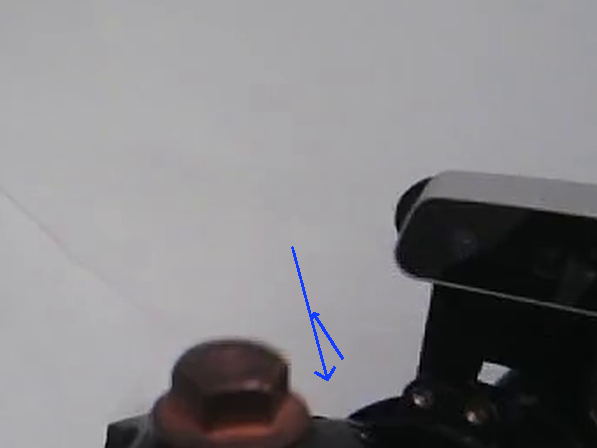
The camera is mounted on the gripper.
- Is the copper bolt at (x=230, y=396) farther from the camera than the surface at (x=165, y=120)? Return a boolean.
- false
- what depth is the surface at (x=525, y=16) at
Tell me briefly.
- Looks like 0.573 m.
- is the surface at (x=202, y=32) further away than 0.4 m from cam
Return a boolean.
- true
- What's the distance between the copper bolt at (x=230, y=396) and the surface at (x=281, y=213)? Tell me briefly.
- About 0.536 m apart.
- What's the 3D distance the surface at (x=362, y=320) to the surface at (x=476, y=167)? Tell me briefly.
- Close to 0.143 m.
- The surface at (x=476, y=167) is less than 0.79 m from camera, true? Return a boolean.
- true
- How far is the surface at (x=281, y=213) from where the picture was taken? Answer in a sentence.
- It's about 0.638 m away.
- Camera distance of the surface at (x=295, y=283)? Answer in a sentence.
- It's roughly 0.655 m from the lens.
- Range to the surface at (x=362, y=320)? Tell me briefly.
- Close to 0.658 m.
